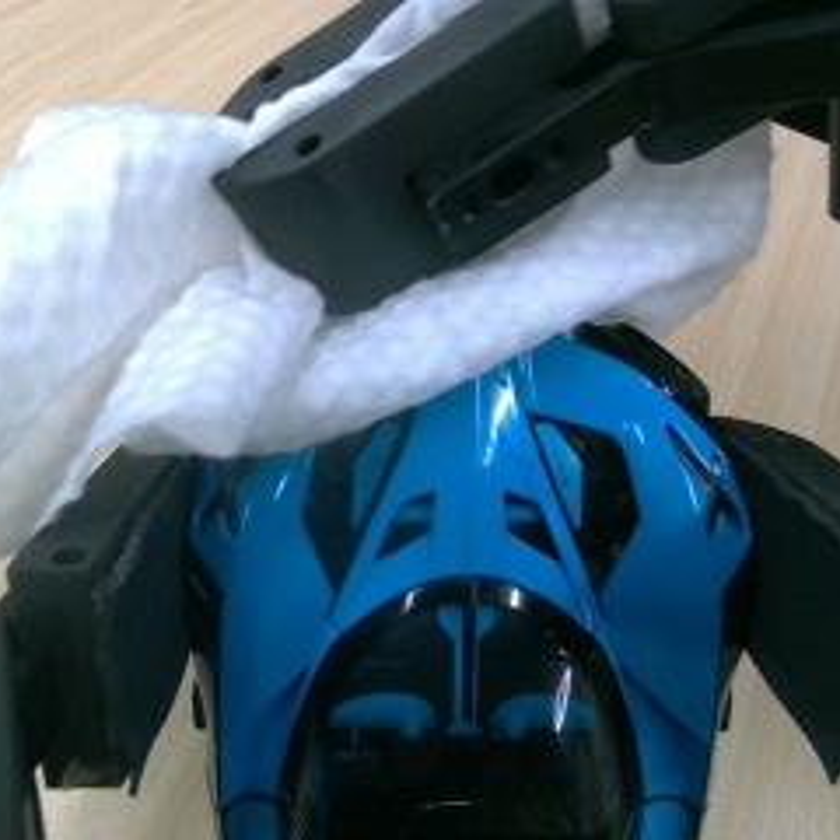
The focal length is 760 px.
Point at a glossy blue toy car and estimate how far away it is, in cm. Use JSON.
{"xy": [463, 568], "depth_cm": 7.5}
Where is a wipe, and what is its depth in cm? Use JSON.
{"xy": [82, 323], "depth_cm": 7.4}
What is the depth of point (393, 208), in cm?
8.0
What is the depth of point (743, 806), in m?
0.186
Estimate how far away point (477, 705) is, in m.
0.075
